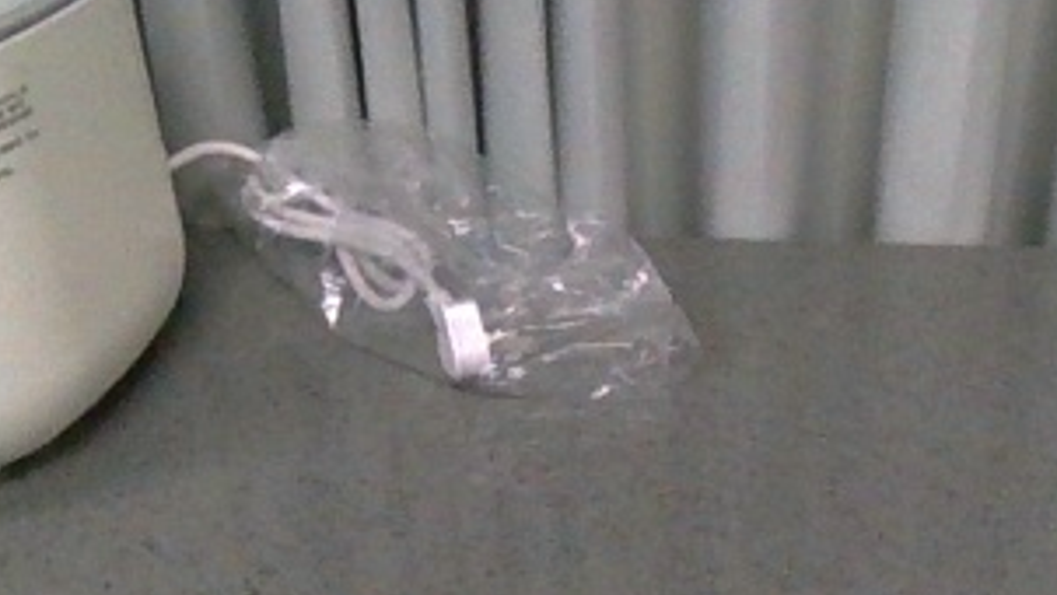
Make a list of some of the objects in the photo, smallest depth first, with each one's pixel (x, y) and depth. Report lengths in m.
- clear plastic bag: [414, 253], 0.650 m
- white power cord: [386, 264], 0.662 m

